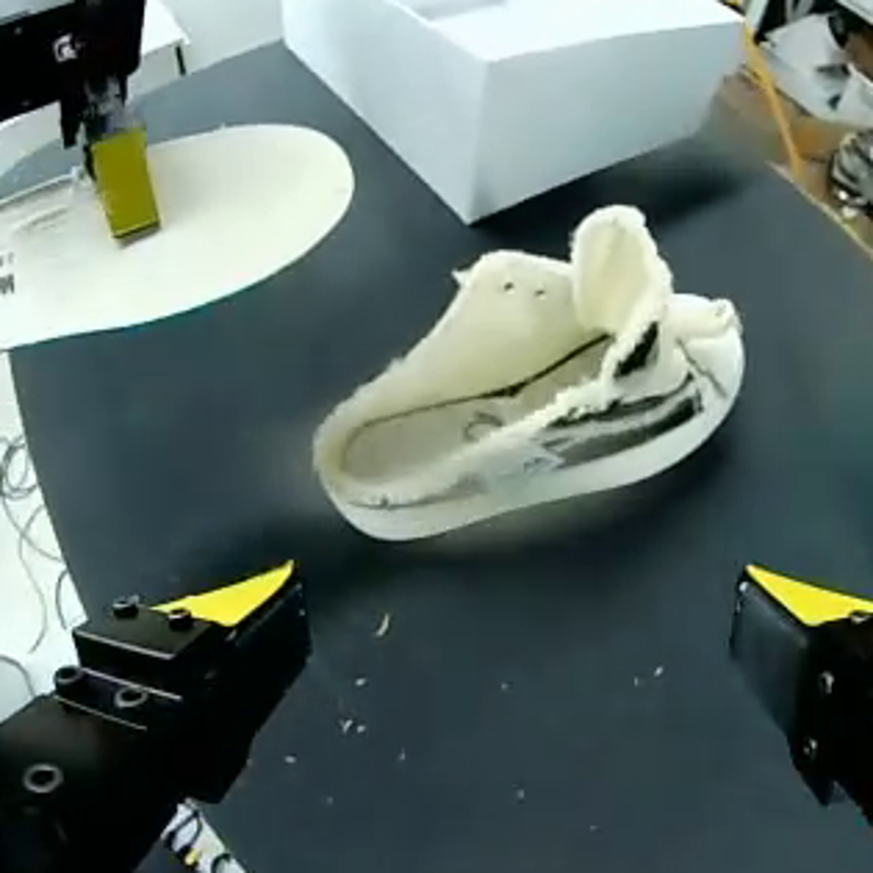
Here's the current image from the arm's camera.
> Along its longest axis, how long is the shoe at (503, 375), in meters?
0.235 meters
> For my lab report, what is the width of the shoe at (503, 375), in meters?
0.136 meters
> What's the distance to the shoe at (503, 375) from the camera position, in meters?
0.333 meters
